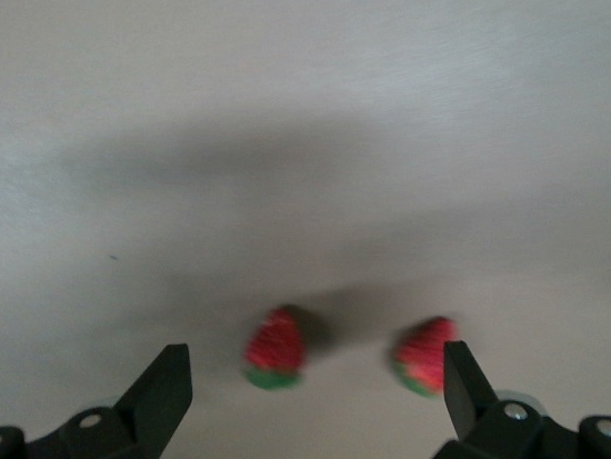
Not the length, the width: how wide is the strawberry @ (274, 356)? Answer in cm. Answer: Around 2.8 cm
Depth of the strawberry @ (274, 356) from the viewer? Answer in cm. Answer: Around 21.0 cm
